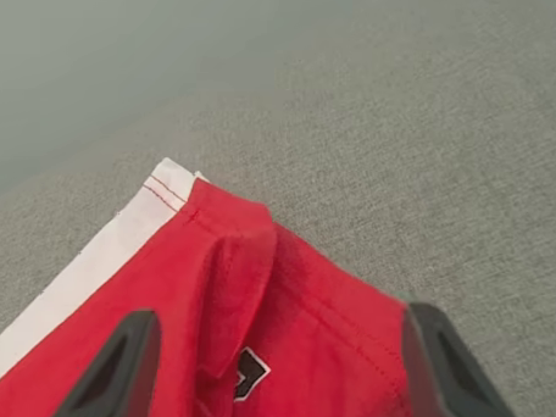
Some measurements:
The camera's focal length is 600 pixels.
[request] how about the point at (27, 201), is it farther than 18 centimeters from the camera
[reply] Yes
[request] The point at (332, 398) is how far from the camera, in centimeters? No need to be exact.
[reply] 16 centimeters
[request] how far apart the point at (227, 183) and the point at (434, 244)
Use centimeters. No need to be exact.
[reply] 10 centimeters
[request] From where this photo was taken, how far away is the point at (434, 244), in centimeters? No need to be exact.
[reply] 19 centimeters
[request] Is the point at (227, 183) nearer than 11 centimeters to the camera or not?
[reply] No
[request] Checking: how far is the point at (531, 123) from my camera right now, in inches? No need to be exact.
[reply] 8 inches
